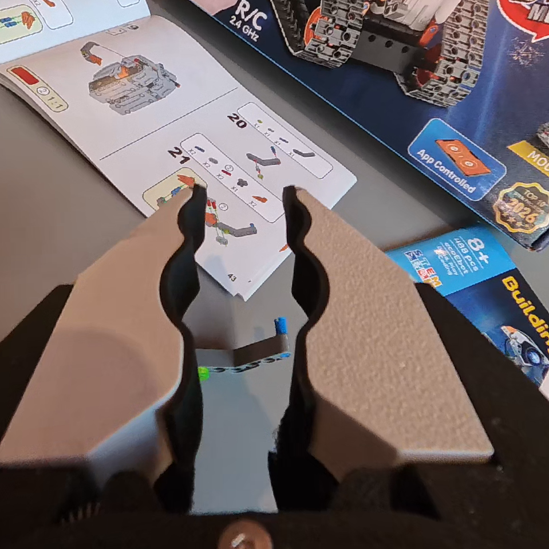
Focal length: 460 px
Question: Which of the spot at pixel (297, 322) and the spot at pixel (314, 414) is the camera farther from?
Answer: The spot at pixel (297, 322).

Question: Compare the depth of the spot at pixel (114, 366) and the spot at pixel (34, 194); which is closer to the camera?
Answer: The spot at pixel (114, 366).

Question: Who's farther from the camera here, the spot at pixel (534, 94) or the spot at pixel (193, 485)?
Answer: The spot at pixel (534, 94).

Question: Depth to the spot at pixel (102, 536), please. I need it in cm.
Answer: Approximately 5.4 cm.

